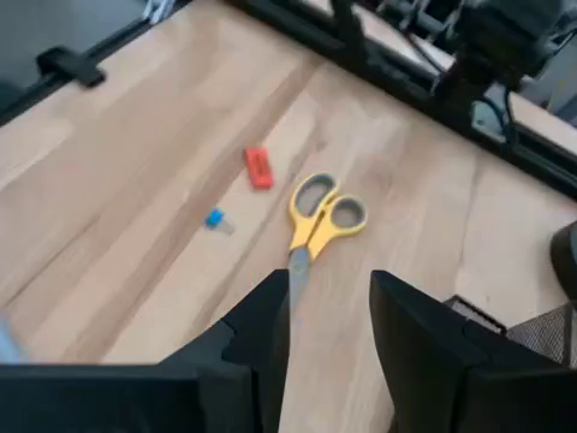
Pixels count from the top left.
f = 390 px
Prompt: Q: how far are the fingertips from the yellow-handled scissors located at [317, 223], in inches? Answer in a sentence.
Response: The gap from the gripper tips to the yellow-handled scissors located at [317, 223] is around 9.8 in.

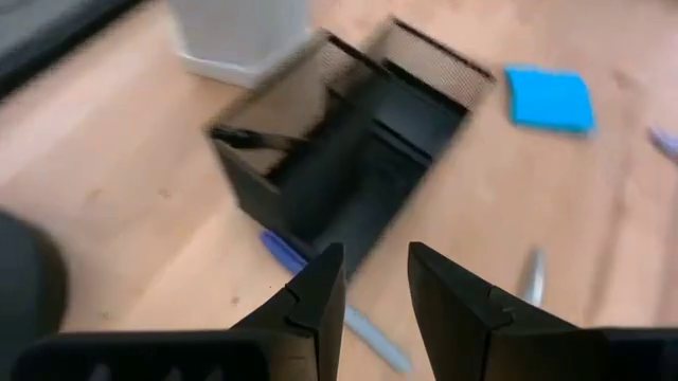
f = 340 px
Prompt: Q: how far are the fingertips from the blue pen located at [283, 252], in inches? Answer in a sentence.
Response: The gap from the gripper tips to the blue pen located at [283, 252] is around 5.9 in.

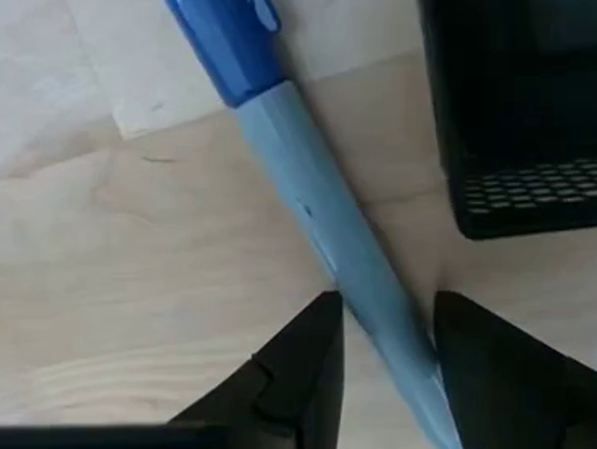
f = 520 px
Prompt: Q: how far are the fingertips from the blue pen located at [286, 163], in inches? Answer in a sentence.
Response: The gap from the gripper tips to the blue pen located at [286, 163] is around 1.5 in.

